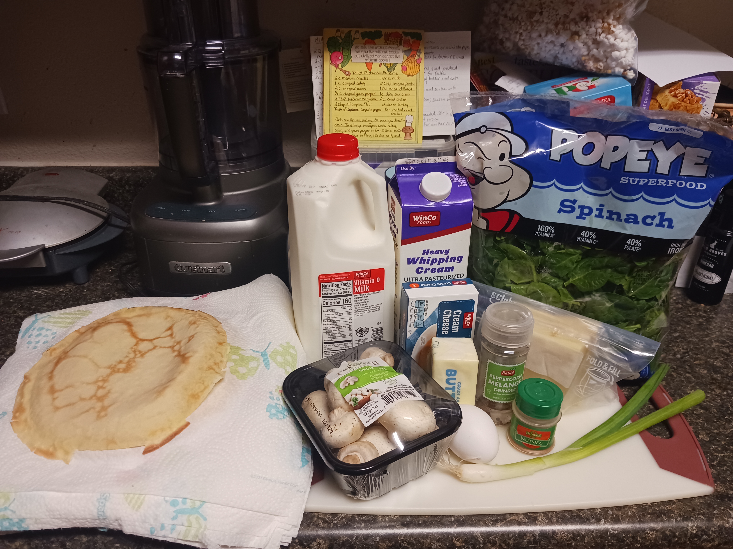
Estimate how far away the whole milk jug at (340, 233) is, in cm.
61.5
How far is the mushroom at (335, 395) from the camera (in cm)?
52.8
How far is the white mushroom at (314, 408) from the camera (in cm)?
51.1
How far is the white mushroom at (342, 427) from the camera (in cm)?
48.3
